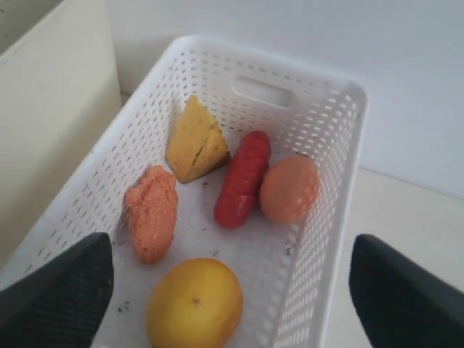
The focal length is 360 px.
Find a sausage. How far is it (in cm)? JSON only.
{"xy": [243, 178], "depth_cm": 26.8}
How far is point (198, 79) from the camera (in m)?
0.293
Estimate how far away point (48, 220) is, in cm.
18.0
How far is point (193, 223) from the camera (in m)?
0.275
